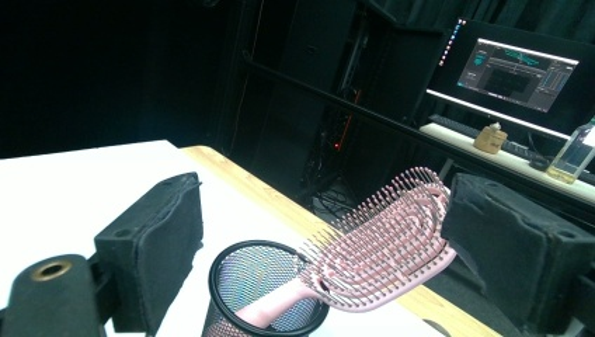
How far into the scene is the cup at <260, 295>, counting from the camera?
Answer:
0.26 m
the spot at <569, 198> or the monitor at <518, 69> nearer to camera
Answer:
the spot at <569, 198>
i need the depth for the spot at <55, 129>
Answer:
1.06 m
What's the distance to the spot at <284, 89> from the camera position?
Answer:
1.39 m
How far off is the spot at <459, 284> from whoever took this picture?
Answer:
1.60 m
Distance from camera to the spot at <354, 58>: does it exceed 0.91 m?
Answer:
yep
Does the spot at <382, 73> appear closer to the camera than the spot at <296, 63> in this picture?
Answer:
nope
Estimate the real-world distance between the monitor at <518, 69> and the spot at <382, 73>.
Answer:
0.67 m
